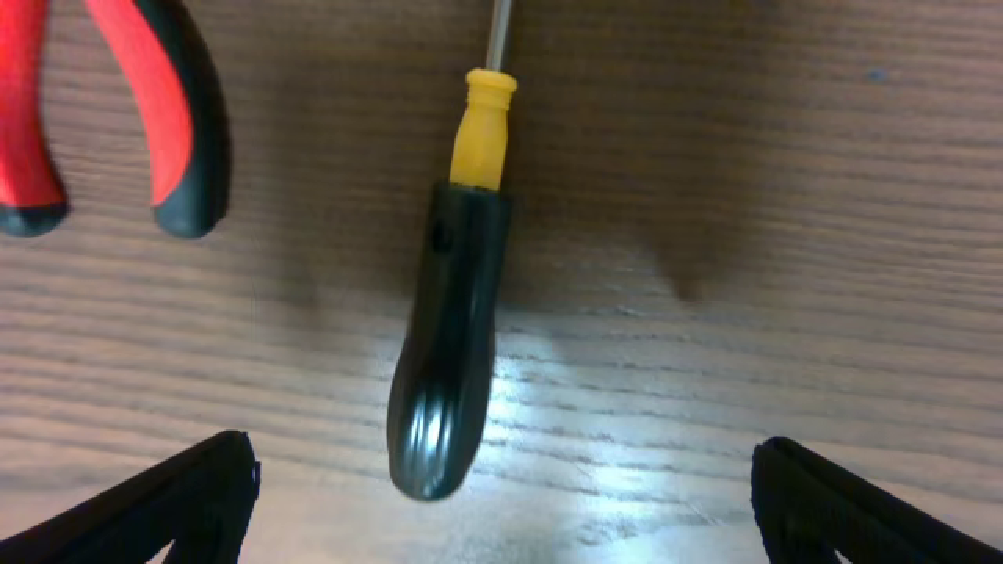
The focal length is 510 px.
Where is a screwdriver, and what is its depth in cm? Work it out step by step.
Location: (436, 409)
Endpoints: (423, 243), (502, 256)
Apparent size = √((502 − 423)² + (256 − 243)²) = 80 px
Actual size ≈ 1.7 cm
Depth = focal length × actual size / apparent size = 510 × 1.7 / 80 = 10.8 cm
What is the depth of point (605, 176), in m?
0.118
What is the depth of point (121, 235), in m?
0.127
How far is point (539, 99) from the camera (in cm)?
11.4
